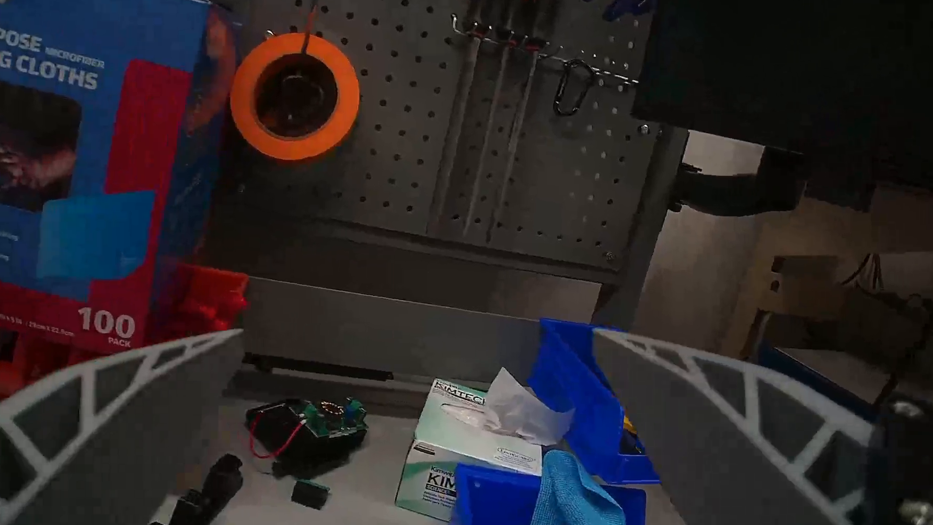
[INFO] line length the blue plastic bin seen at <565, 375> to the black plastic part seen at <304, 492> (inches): 11
